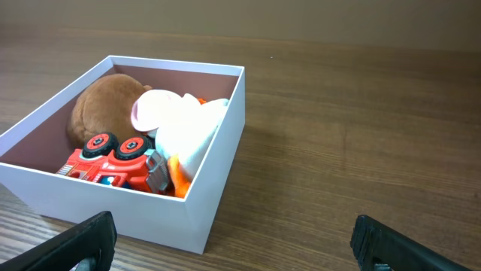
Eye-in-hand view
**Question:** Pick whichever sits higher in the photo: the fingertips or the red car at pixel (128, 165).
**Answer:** the red car at pixel (128, 165)

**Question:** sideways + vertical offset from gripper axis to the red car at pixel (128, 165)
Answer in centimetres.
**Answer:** left: 10.0 cm, down: 4.5 cm

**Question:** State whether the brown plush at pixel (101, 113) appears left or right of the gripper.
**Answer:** left

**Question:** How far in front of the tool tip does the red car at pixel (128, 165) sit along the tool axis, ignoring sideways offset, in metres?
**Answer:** 0.114 m

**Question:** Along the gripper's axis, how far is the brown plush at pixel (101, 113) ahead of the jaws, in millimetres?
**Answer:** 177 mm

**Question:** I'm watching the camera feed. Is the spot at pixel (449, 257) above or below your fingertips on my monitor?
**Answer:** below

